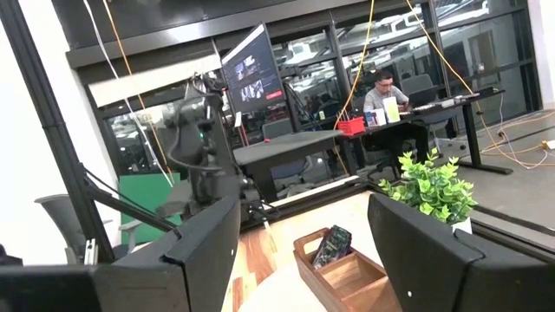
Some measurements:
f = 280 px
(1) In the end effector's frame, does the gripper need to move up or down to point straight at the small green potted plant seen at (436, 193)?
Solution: Move down.
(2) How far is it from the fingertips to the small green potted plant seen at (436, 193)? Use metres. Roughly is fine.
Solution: It's 0.31 m.
